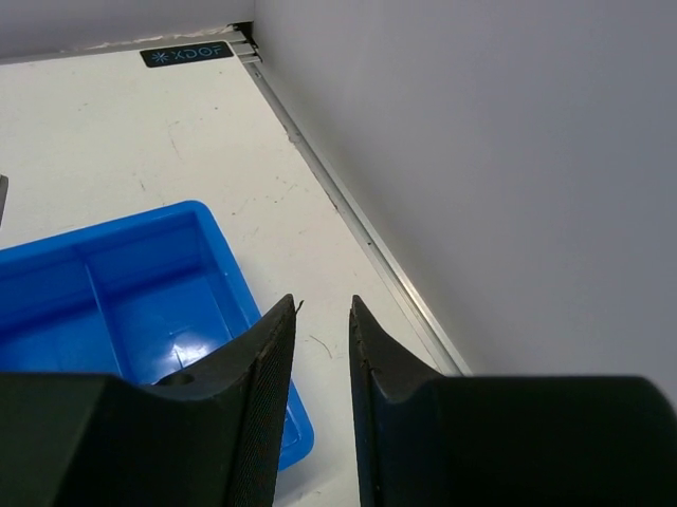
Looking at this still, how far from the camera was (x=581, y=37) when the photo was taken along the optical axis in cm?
24.5

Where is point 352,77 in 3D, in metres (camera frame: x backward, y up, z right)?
(-0.441, 0.195, 0.015)

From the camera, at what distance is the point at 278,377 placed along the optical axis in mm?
113

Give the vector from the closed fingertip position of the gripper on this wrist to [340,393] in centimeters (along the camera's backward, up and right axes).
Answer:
(-19.6, -9.5, 0.7)

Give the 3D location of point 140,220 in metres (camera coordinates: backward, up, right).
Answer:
(-0.293, 0.028, -0.141)

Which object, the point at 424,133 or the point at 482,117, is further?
the point at 424,133

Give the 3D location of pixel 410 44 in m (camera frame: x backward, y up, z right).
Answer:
(-0.358, 0.187, 0.063)

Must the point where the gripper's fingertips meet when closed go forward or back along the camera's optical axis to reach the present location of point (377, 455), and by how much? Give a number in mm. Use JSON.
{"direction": "back", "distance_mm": 89}

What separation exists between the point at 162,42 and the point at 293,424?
510 millimetres

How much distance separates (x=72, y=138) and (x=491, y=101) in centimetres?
40.2

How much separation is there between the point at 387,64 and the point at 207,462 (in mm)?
400

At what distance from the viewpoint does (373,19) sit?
385 mm

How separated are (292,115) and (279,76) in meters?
0.088

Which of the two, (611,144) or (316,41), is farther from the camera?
(316,41)

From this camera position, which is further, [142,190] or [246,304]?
[142,190]

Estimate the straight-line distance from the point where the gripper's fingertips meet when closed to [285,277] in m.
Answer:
0.244

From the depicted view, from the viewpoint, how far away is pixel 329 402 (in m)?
0.339

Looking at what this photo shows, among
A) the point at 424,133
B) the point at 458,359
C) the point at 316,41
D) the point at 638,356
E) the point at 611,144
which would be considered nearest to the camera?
the point at 611,144

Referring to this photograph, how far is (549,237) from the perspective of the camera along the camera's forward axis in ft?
1.016

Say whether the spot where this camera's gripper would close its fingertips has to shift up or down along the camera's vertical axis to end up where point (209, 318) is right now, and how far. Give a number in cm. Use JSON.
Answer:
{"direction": "down", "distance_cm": 3.3}

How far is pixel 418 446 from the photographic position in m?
0.044

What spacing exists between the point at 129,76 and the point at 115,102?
0.048 m

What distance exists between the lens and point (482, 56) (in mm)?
304

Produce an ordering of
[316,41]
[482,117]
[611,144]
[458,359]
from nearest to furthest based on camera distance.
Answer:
[611,144], [482,117], [458,359], [316,41]

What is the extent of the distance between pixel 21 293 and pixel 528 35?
0.387 metres

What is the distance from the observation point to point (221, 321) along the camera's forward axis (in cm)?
35.1

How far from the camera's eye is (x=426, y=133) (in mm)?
378
